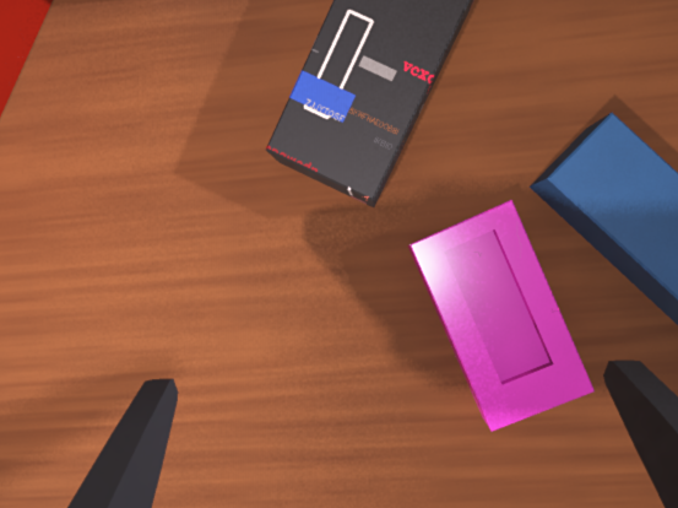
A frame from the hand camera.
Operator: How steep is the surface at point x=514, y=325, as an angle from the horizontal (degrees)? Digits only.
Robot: 0
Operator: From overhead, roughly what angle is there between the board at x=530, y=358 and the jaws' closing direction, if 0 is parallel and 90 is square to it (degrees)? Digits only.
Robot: 69
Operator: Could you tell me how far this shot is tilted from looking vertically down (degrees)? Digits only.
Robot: 5
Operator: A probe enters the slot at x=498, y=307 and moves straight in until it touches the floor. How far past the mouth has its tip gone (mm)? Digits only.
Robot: 4
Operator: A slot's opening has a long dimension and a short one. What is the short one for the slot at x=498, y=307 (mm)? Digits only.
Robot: 21
